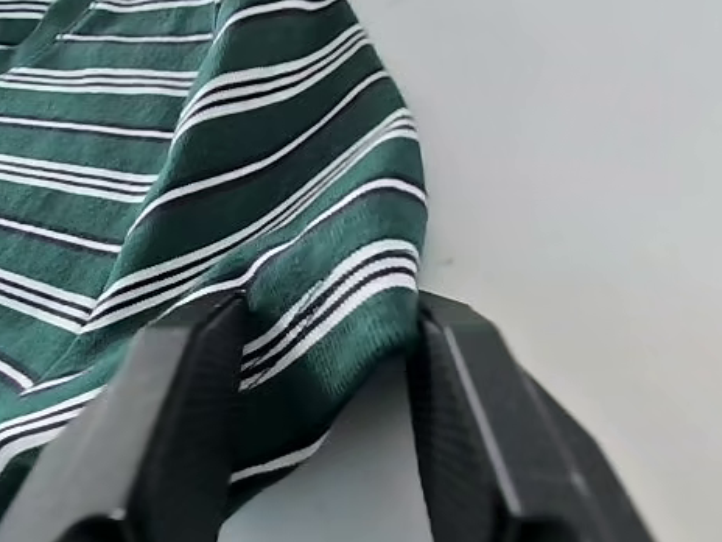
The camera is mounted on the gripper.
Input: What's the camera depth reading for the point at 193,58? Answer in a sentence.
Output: The distance between the lens and the point at 193,58 is 15.5 centimetres.
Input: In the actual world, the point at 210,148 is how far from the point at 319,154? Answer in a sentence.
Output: Going straight from the point at 210,148 to the point at 319,154 covers 2.8 centimetres.
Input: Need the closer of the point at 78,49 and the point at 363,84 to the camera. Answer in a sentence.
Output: Of the point at 78,49 and the point at 363,84, the shallower in depth is the point at 363,84.
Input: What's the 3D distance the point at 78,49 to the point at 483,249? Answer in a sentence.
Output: The actual distance between the point at 78,49 and the point at 483,249 is close to 17.0 centimetres.
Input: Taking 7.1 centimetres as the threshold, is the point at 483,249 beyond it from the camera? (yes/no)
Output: yes
